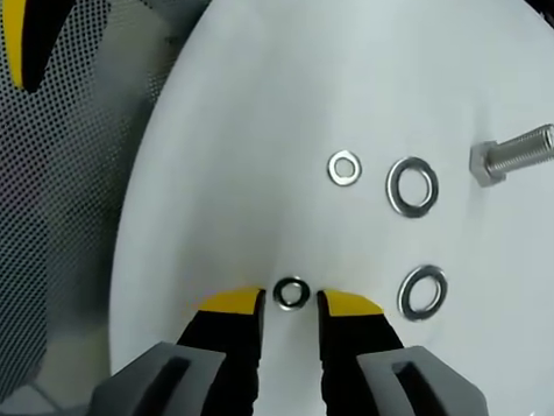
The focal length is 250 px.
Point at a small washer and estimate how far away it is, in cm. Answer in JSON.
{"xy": [292, 294], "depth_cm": 12.3}
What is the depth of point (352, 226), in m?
0.13
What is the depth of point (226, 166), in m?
0.13
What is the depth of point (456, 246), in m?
0.12
